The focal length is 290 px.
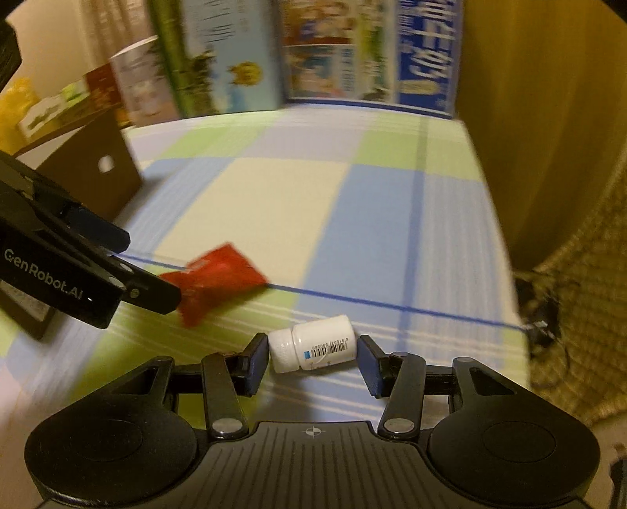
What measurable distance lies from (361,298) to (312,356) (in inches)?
2.95

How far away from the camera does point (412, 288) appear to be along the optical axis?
0.200 meters

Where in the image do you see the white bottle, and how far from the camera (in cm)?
(313, 346), 13.6 cm

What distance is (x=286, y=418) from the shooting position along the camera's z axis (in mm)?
152

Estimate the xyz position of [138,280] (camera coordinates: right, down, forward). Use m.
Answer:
(-0.085, 0.005, 0.126)

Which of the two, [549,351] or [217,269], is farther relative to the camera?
[549,351]

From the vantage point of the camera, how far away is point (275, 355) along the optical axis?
0.451ft

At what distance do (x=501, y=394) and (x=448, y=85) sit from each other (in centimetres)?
43.5

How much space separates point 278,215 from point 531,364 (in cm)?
54.7

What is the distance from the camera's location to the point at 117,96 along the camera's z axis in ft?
1.450

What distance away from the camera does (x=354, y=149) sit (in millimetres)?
325

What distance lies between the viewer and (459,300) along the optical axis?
0.189 meters

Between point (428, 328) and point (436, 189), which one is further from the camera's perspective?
point (436, 189)

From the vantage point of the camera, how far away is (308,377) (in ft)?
0.549

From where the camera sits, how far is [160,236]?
0.260 m

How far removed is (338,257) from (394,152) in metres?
0.176

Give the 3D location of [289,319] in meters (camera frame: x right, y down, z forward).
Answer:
(-0.014, 0.033, 0.194)

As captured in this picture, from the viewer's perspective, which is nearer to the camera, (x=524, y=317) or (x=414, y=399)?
(x=414, y=399)
